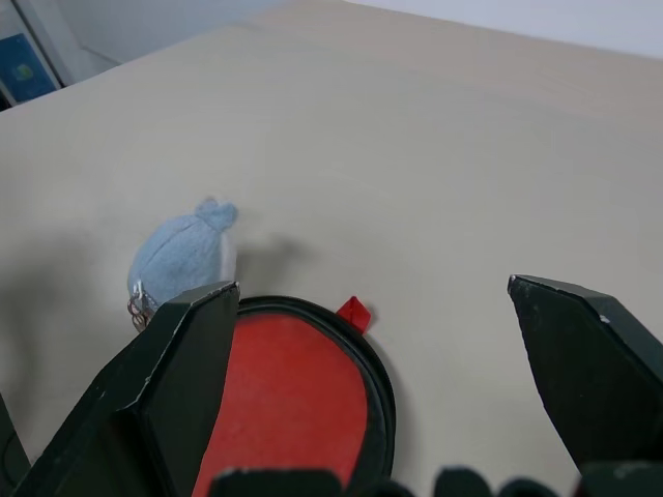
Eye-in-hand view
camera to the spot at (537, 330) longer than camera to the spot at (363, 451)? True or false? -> False.
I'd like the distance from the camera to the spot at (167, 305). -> 0.079 m.
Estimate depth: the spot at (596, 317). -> 0.072 m.
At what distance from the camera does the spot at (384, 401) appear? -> 0.228 m.
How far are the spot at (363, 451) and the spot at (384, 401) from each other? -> 0.030 m.
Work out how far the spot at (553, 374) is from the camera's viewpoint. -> 0.083 m.
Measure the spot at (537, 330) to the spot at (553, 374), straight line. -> 0.011 m.
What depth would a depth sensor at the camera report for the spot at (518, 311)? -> 0.099 m.
